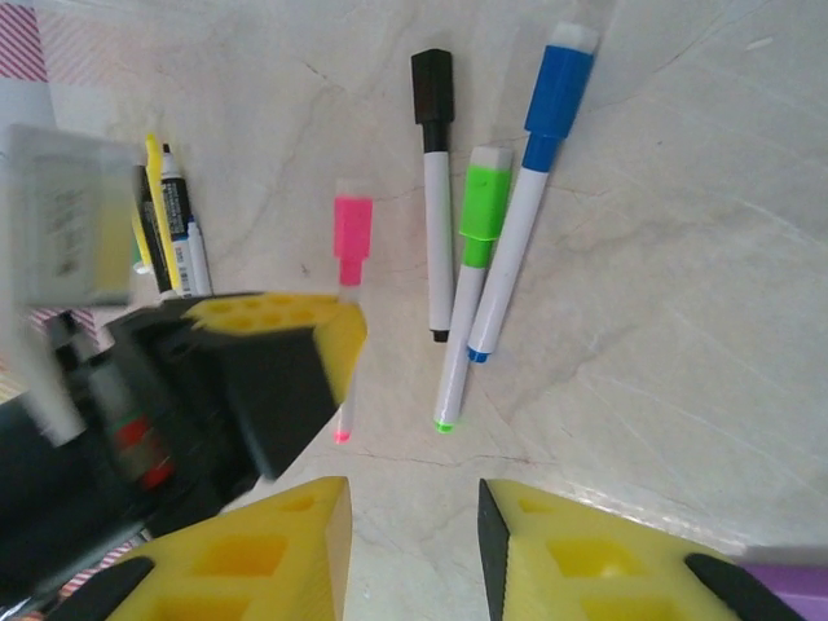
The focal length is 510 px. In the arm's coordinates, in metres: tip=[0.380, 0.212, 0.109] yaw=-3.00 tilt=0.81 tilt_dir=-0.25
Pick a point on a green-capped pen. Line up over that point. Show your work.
Green-capped pen: at (487, 180)
Where the gripper would land: (625, 381)
Error right in the image ≈ -0.044 m
Error up in the image ≈ 0.064 m
Image right, in the arm's axes = (cos(yaw), sin(yaw)) = (cos(-3.00), sin(-3.00)) = (-0.990, -0.141)
Image up, in the arm's axes = (-sin(yaw), cos(yaw)) = (0.141, -0.990)
Move = error right · image right + error up · image up = -0.044 · (-0.990, -0.141) + 0.064 · (0.141, -0.990) = (0.053, -0.057) m
New position = tip + move = (0.380, 0.212) + (0.053, -0.057) = (0.433, 0.155) m
Length of the move = √(0.053² + (-0.057)²) = 0.078 m
Lined up already (within 0.02 m)? 0.078 ≥ 0.02, so no
